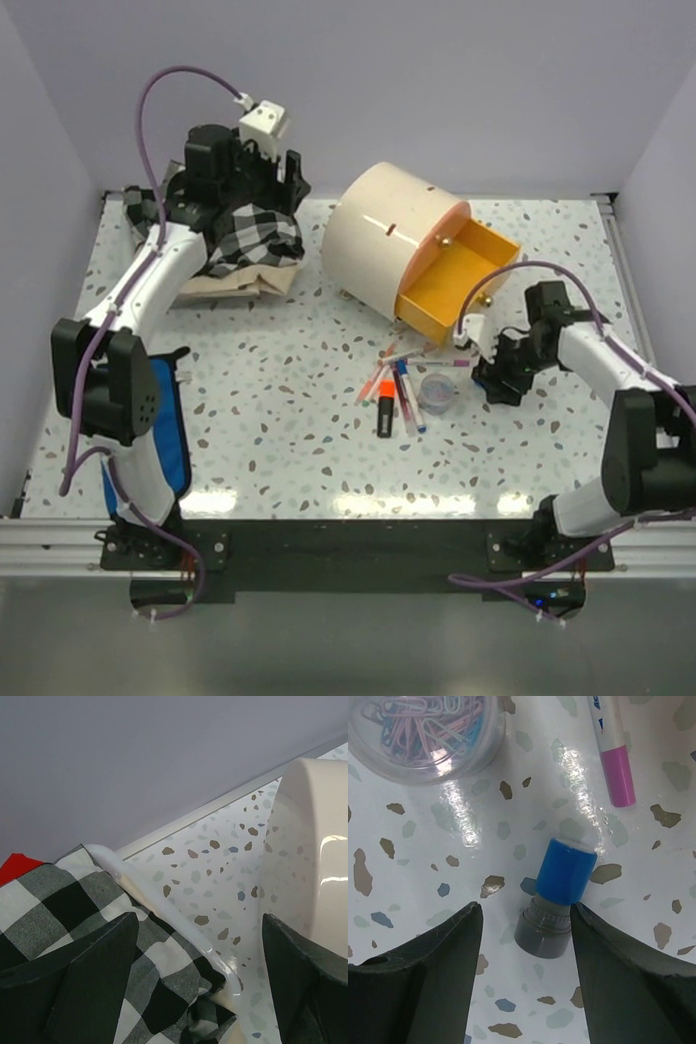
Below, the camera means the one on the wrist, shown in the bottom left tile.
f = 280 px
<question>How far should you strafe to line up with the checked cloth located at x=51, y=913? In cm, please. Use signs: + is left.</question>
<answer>14.9</answer>
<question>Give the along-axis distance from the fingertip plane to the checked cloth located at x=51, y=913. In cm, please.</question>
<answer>7.1</answer>
